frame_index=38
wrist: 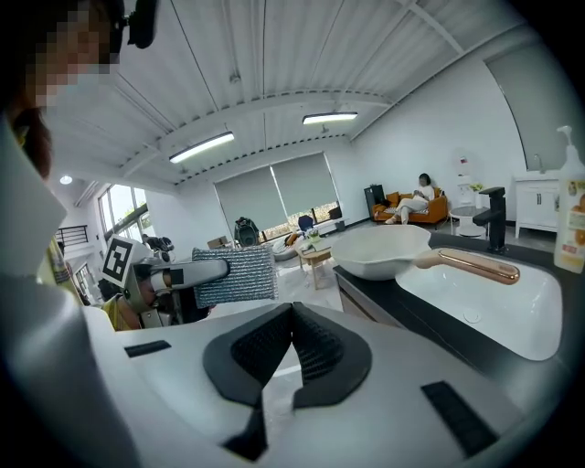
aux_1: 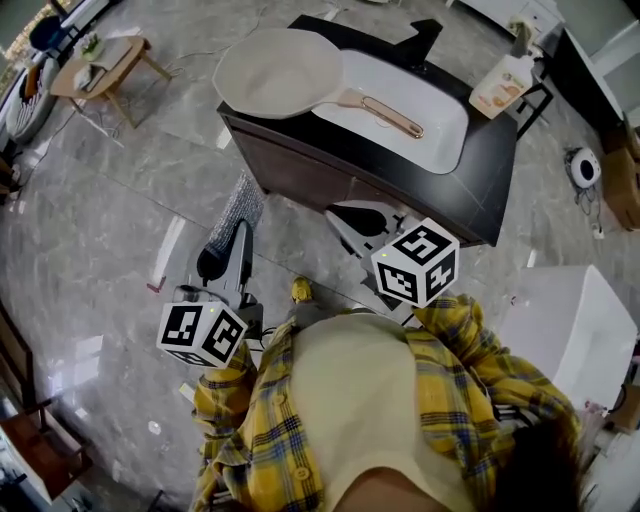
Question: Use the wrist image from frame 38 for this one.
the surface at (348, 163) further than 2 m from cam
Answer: Yes.

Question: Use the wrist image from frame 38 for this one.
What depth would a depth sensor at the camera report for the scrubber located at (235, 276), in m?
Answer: Close to 0.19 m.

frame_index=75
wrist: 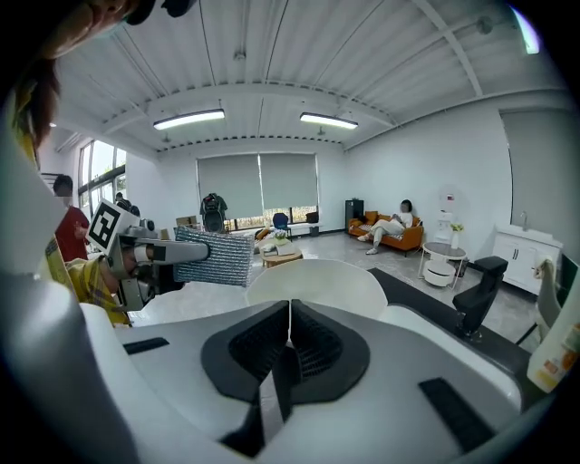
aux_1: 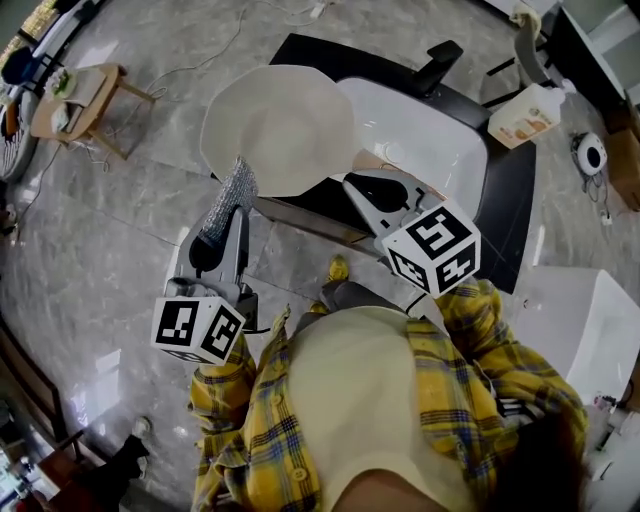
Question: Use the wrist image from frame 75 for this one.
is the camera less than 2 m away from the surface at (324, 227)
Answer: No.

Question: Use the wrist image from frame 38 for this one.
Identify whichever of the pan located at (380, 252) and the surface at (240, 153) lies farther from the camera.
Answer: the surface at (240, 153)

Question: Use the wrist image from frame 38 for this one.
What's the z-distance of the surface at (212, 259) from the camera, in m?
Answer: It's roughly 0.19 m from the lens.

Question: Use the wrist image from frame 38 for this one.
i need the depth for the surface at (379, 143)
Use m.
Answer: The depth is 2.95 m.

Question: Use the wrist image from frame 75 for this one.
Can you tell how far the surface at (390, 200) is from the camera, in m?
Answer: About 2.86 m.

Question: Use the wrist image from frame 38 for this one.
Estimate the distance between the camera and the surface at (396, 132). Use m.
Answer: Around 2.35 m.

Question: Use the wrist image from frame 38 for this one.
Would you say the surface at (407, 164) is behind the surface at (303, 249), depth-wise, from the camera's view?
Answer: Yes.

